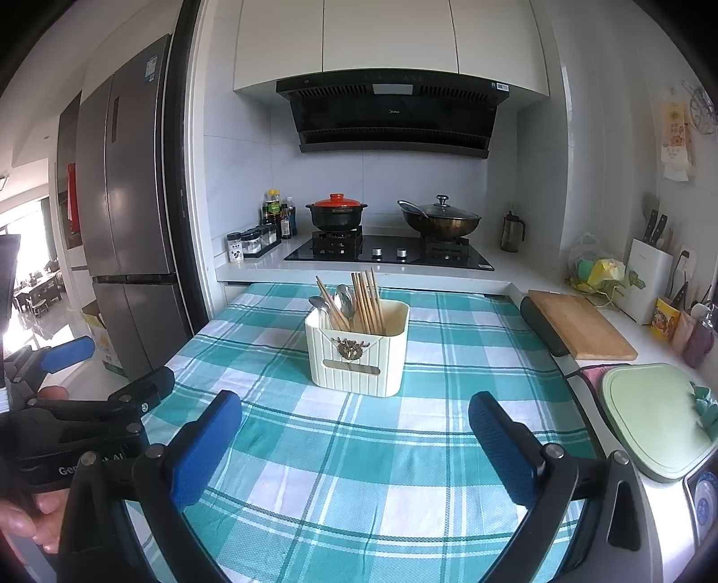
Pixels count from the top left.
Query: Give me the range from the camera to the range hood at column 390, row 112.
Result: 0.946 m
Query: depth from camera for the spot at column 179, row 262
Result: 0.868 m
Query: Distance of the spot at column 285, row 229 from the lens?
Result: 1.298 m
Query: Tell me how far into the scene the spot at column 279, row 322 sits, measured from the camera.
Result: 0.696 m
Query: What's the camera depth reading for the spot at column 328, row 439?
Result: 0.381 m
